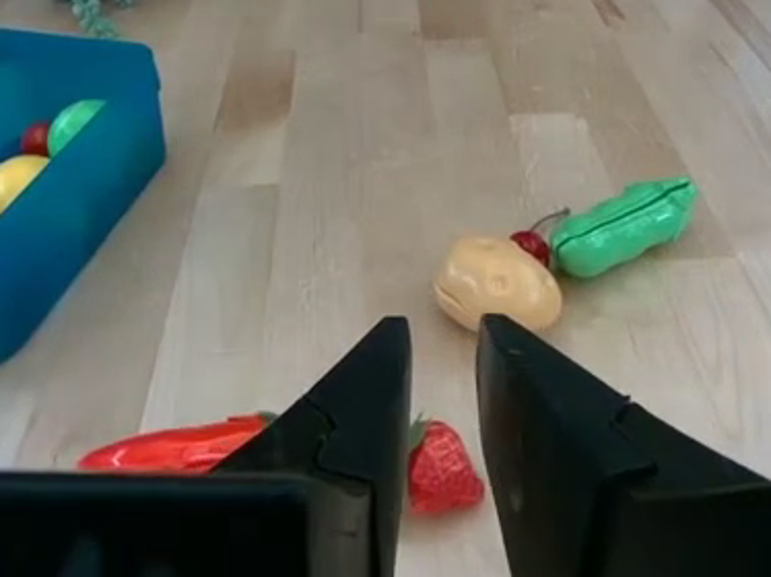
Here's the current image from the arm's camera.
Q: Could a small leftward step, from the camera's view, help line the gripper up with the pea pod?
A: no
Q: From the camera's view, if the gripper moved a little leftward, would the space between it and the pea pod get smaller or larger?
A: larger
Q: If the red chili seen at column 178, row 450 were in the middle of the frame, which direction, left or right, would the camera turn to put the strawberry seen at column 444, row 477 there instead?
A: right
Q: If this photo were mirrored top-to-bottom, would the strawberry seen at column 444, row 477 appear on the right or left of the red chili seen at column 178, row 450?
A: right
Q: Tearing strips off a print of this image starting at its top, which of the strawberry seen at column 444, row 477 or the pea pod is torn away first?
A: the pea pod
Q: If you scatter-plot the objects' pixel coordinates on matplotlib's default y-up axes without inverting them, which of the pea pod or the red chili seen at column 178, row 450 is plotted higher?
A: the red chili
